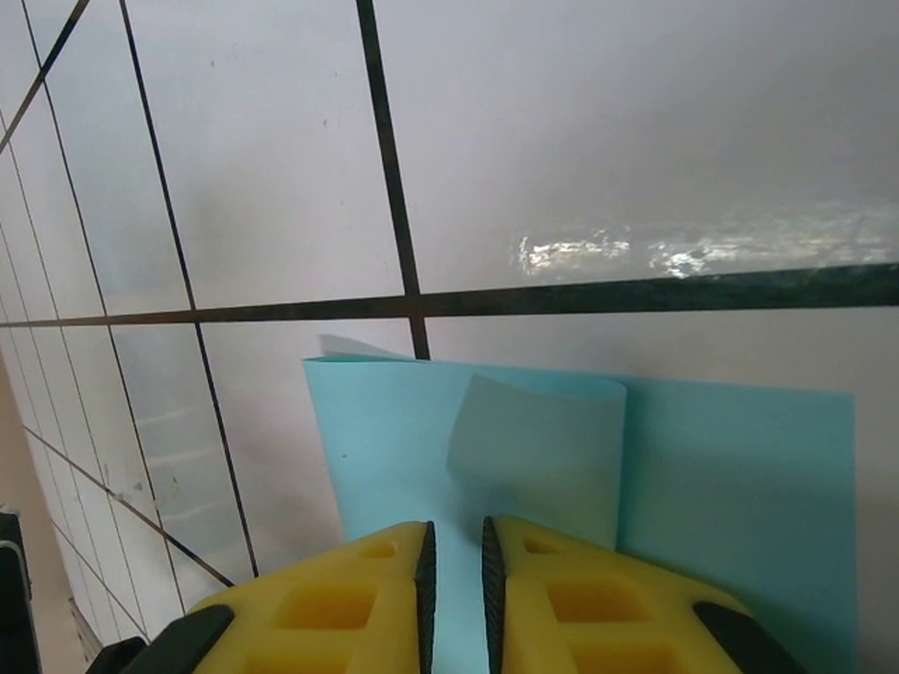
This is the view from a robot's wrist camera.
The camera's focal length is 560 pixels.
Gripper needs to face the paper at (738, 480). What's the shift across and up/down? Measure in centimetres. 3.2 cm right and 2.9 cm up.
